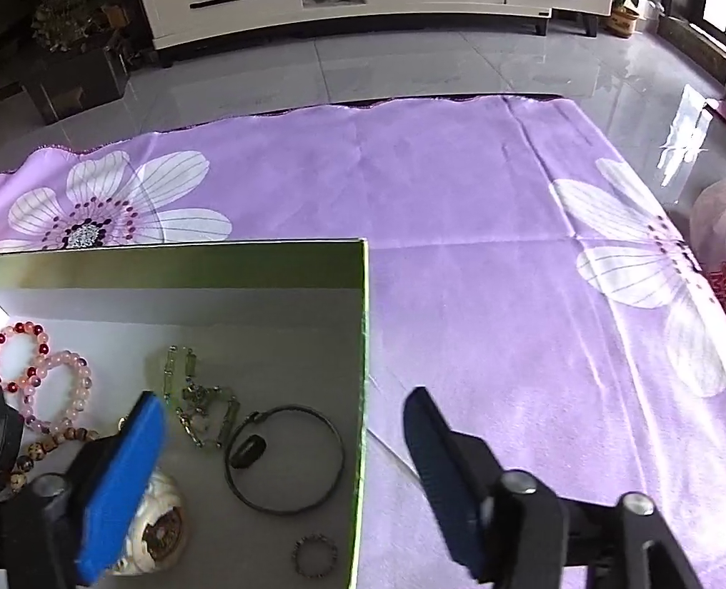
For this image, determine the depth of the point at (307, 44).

59.7 in

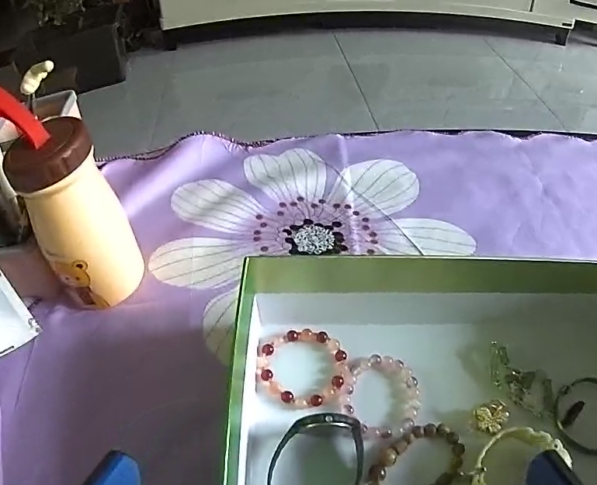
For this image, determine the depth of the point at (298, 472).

10.2 in

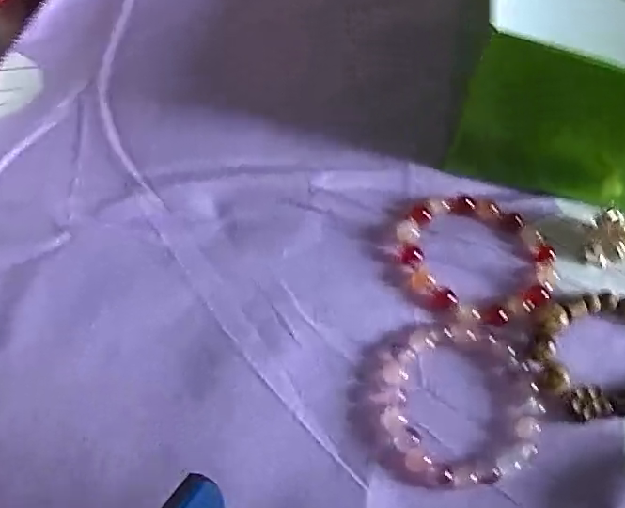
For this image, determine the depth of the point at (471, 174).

9.0 in

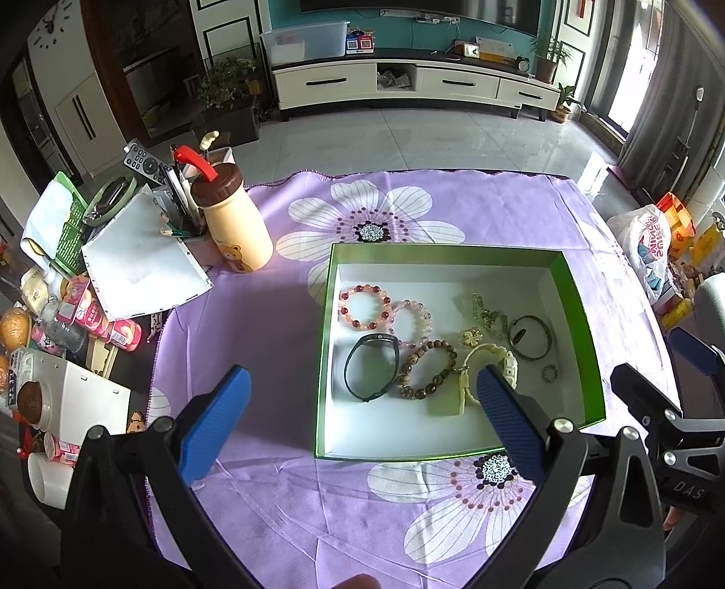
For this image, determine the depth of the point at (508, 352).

9.9 in

